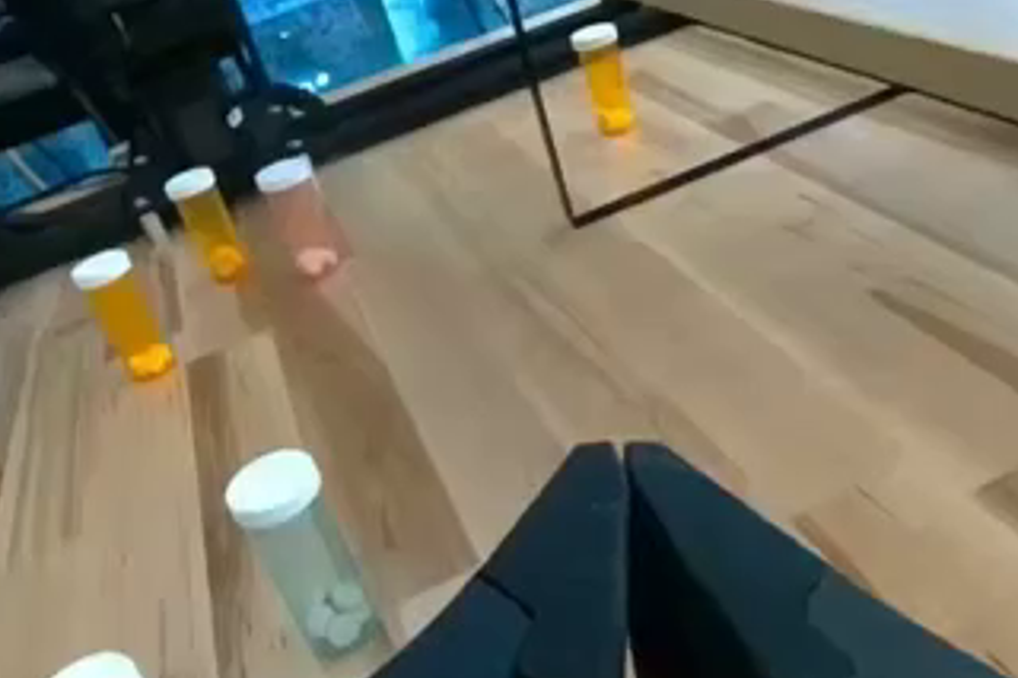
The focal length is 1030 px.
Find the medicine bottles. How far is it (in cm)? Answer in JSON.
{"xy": [284, 542], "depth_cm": 28.7}
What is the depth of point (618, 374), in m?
0.40
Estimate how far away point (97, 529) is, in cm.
40.3
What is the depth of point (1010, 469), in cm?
30.7
